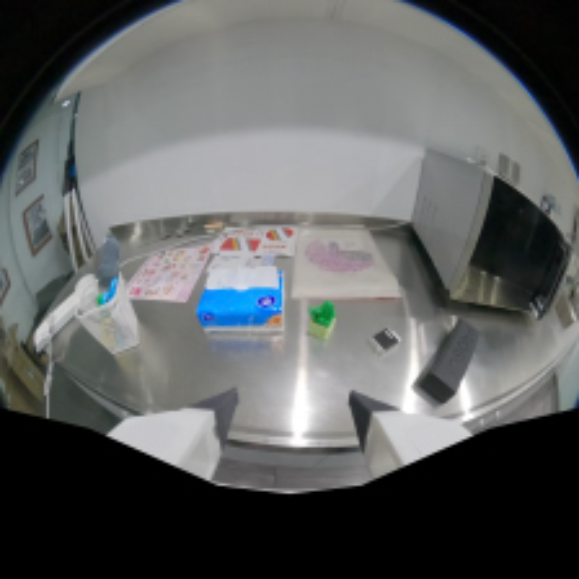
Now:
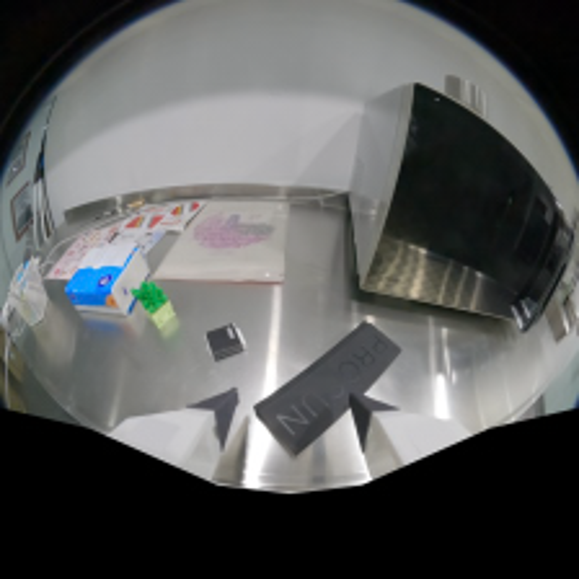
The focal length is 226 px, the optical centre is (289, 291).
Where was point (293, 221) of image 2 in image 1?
[380, 248]
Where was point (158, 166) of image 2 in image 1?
[242, 190]
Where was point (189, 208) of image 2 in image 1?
[284, 233]
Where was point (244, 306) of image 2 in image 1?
[383, 316]
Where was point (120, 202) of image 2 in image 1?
[190, 222]
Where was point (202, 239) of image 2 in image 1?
[319, 263]
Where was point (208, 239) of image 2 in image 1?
[324, 263]
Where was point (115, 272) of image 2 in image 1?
[275, 293]
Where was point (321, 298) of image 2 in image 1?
[426, 307]
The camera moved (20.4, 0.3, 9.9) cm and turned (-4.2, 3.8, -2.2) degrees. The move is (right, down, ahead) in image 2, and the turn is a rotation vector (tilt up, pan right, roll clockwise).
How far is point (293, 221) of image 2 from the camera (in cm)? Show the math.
Match in image 1: (380, 248)
Lens distortion: too large to triangulate
Depth by eye ≈ 47.8 cm
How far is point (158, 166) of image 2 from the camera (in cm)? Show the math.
Match in image 1: (242, 190)
Lens distortion: too large to triangulate
Depth by eye ≈ 49.1 cm
